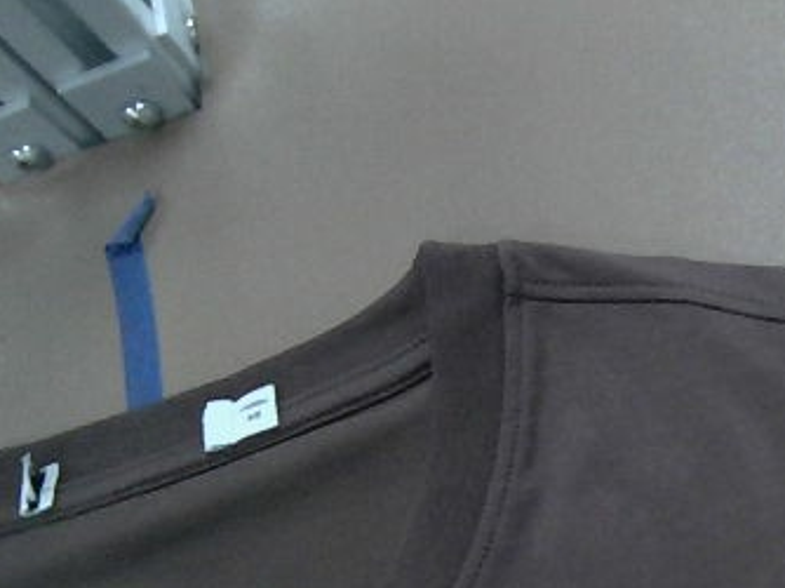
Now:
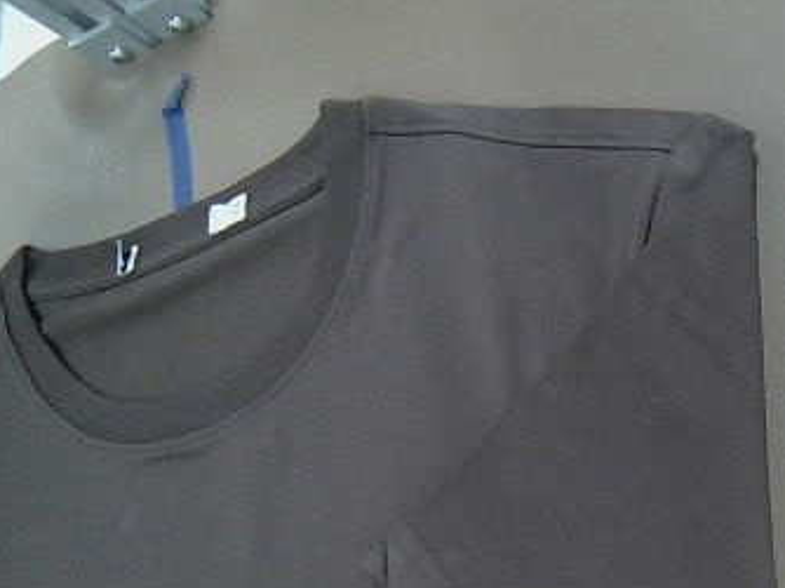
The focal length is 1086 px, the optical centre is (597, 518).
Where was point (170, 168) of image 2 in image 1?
[118, 339]
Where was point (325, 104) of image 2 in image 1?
[430, 249]
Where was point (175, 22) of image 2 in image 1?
[136, 110]
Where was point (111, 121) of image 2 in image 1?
[3, 260]
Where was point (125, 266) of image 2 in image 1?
[36, 500]
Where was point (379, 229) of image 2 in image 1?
[540, 451]
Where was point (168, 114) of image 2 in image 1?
[114, 253]
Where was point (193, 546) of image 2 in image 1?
out of view
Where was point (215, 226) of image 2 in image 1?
[215, 438]
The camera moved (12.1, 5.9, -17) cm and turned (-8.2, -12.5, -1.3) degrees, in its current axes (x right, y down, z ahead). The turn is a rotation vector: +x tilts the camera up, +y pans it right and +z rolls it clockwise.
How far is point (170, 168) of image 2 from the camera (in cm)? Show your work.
In image 1: (118, 339)
Lens distortion: small
Without the rotation = (118, 339) rotated by (8.2, 12.5, 1.3) degrees = (375, 184)
Parallax in x = 375 - 170 = 205 px
Pixels from centre = 375 - 597 = -222 px
Depth = (focal length · move right - pixels from centre · move ahead) / parallax = (1086 · 12.1 - (-222) · (-17)) / 205 = (13140.6 - 3774) / 205 = 9366.6 / 205 = 45.7 cm
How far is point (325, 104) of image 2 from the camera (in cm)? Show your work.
In image 1: (430, 249)
Lens distortion: small
Without the rotation = (430, 249) rotated by (8.2, 12.5, 1.3) degrees = (675, 78)
Parallax in x = 675 - 325 = 350 px
Pixels from centre = 675 - 597 = 78 px
Depth = (focal length · move right - pixels from centre · move ahead) / parallax = (1086 · 12.1 - 78 · (-17)) / 350 = (13140.6 - (-1326)) / 350 = 14466.6 / 350 = 41.3 cm
